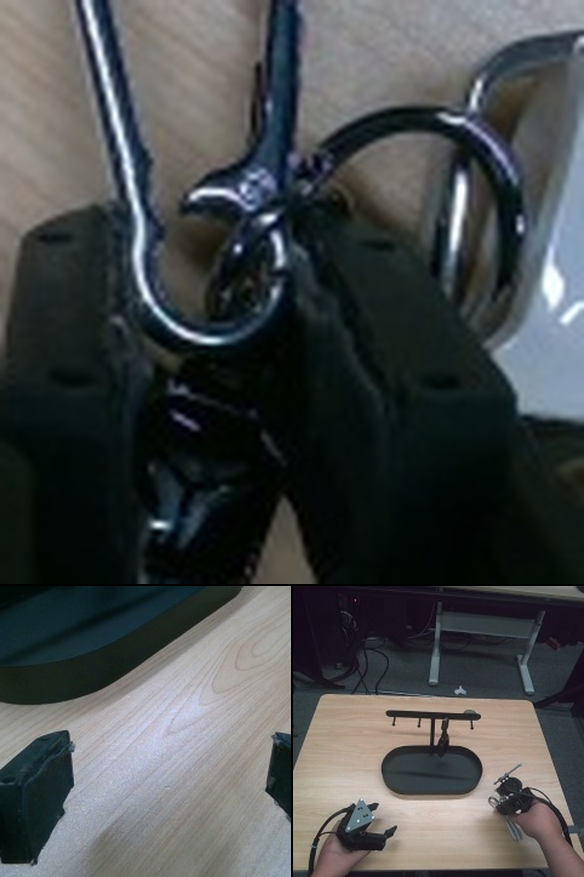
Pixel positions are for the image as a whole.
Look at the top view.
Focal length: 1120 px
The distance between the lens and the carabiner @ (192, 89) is 0.106 metres.
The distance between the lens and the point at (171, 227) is 0.094 metres.
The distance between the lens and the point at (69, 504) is 0.073 metres.
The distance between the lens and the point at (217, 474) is 0.095 metres.
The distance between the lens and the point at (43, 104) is 0.108 metres.
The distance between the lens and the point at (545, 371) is 0.100 metres.
